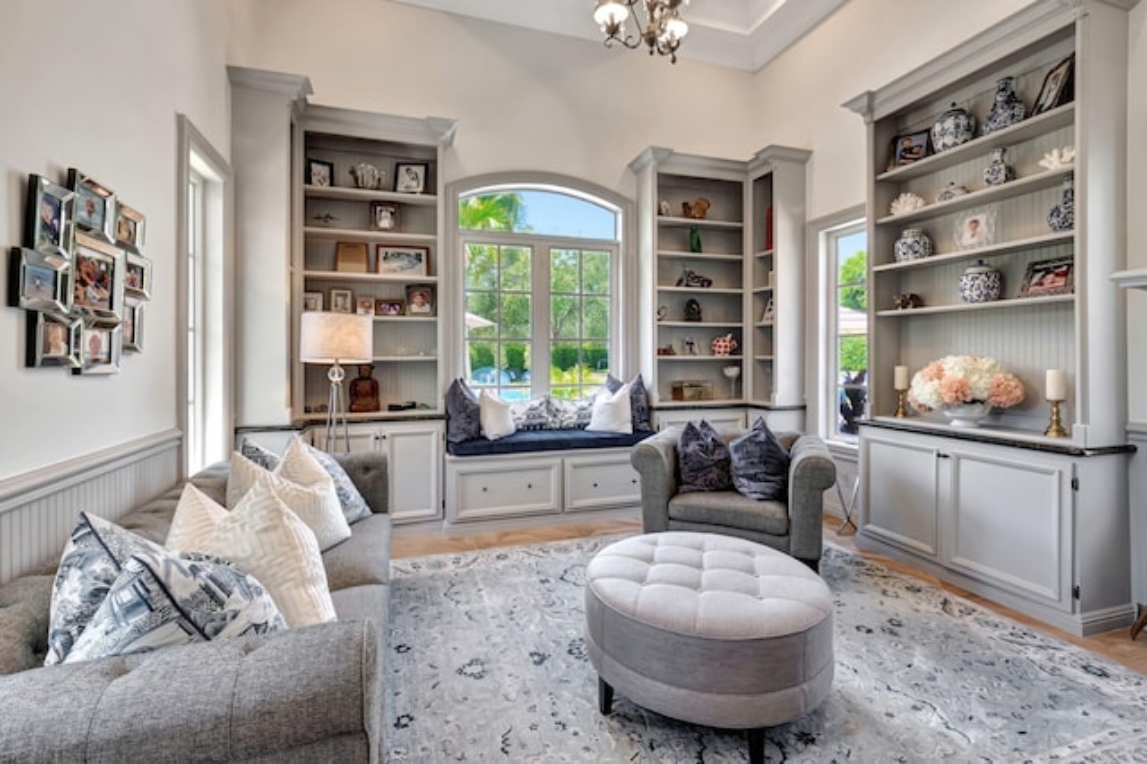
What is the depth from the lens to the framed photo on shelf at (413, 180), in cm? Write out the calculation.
Edges: (394, 178), (427, 178)
Actual size across the line of sight ≈ 24.6 cm
Size in the image = 427 − 394 = 33 px
Focal length ≈ 580 px
Distance = focal length × actual size ÷ size in the image = 580 × 24.6 ÷ 33 = 432.4 cm
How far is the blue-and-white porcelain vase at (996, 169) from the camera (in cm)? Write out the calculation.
Edges: (998, 147), (998, 185)
Actual size across the line of sight ≈ 20.3 cm
Size in the image = 185 − 147 = 38 px
Distance = focal length × actual size ÷ size in the image = 580 × 20.3 ÷ 38 = 309.8 cm
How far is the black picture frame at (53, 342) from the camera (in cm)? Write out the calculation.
Edges: (37, 310), (37, 368)
Actual size across the line of sight ≈ 16.9 cm
Size in the image = 368 − 310 = 58 px
Distance = focal length × actual size ÷ size in the image = 580 × 16.9 ÷ 58 = 169.0 cm
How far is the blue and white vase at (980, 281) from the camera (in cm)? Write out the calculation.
Edges: (958, 282), (1003, 282)
Actual size across the line of sight ≈ 24.6 cm
Size in the image = 1003 − 958 = 45 px
Distance = focal length × actual size ÷ size in the image = 580 × 24.6 ÷ 45 = 317.1 cm
